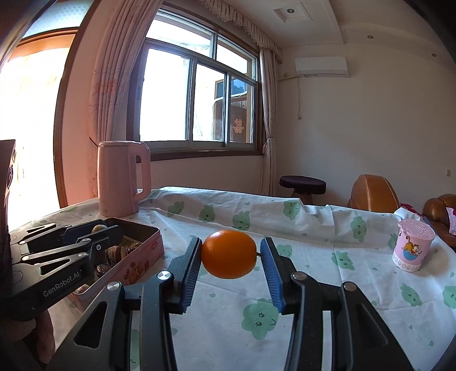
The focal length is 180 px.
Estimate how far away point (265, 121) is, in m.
2.205
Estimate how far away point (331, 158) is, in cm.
209.6
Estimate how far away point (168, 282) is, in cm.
7.2
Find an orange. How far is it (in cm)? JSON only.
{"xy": [229, 254], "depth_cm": 10.6}
